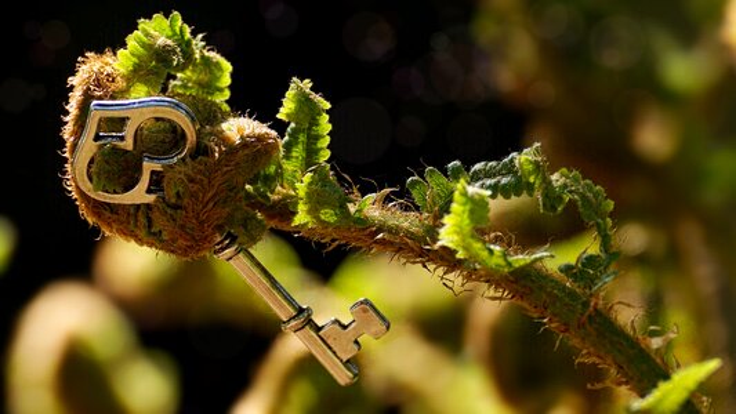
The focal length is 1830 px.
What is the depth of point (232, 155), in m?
0.27
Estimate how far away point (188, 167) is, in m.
0.27
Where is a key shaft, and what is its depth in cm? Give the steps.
Position in the image: (286, 308)
Edge pixels: (223, 239), (352, 381)
Apparent span = sqrt((352 - 223)^2 + (381 - 239)^2) = 192 px
Real span: about 3.1 cm
Distance = focal length * real span / apparent span = 1830 * 3.1 / 192 = 29.5 cm
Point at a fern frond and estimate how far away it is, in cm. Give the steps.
Position in the image: (304, 130)
Edge pixels: (294, 186), (307, 80)
Apparent span = sqrt((307 - 294)^2 + (186 - 80)^2) = 107 px
Real span: about 1.6 cm
Distance = focal length * real span / apparent span = 1830 * 1.6 / 107 = 27.4 cm
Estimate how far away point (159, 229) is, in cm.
27.5
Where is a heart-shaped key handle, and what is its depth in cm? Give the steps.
Position in the image: (127, 142)
Edge pixels: (75, 181), (184, 105)
Apparent span = sqrt((184 - 75)^2 + (181 - 105)^2) = 133 px
Real span: about 1.9 cm
Distance = focal length * real span / apparent span = 1830 * 1.9 / 133 = 26.1 cm
